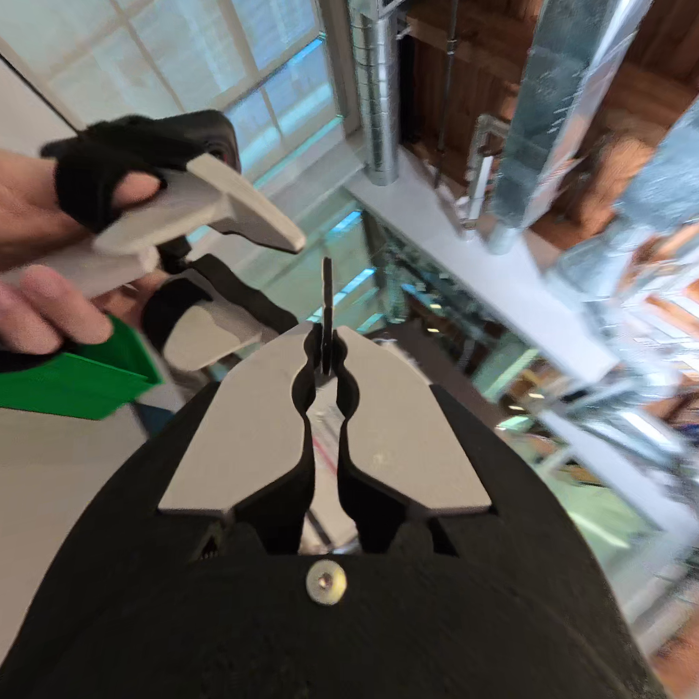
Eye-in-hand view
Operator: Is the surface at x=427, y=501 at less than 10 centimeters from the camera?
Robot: Yes
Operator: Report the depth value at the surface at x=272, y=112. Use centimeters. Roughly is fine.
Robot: It's 300 centimeters away.
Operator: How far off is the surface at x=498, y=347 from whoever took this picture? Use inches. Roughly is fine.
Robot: Depth: 173 inches.
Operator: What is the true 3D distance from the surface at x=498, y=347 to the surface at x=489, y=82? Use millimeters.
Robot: Estimated: 2777 millimeters.
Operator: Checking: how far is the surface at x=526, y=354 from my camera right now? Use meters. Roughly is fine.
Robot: That's 3.99 meters.
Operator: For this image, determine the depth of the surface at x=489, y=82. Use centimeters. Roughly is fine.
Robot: Maybe 270 centimeters.
